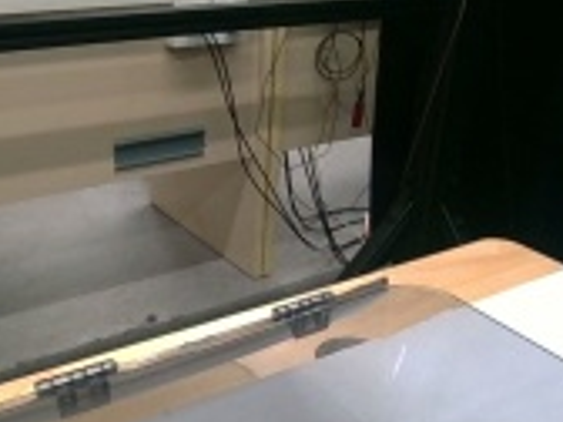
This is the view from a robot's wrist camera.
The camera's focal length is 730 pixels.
(1) Is the surface at [192, 309] or the surface at [68, 182] the nearer one?
a: the surface at [192, 309]
b: the surface at [68, 182]
Solution: b
(2) Say how far the surface at [51, 256] is from the surface at [222, 25].
a: 2.03 m
b: 0.22 m
c: 0.47 m
d: 0.97 m
Solution: d
(3) What's the depth to the surface at [51, 256]?
a: 0.39 m
b: 0.18 m
c: 1.88 m
d: 0.85 m
Solution: c
(4) What's the distance to the surface at [433, 75] from the camera position?
a: 1.44 m
b: 3.13 m
c: 0.30 m
d: 0.66 m
Solution: a
(5) So how far is the surface at [48, 232] from the surface at [192, 309]?
a: 0.57 m
b: 0.12 m
c: 0.26 m
d: 0.05 m
Solution: a
